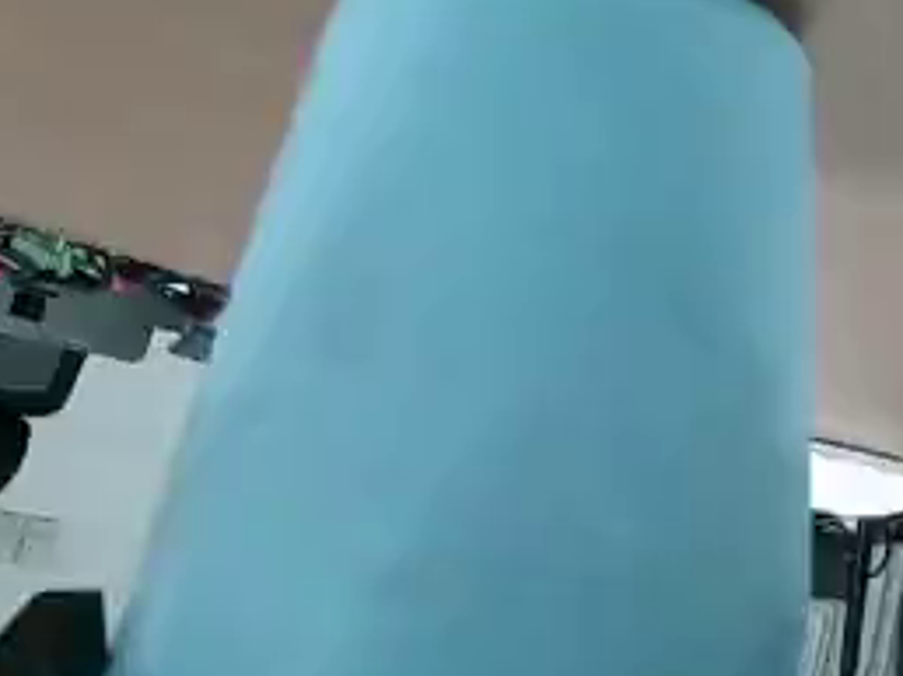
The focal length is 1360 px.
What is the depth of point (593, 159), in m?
0.13
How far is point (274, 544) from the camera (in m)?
0.12
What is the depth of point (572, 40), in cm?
13.8
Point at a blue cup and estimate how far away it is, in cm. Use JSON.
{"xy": [481, 562], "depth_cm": 11.4}
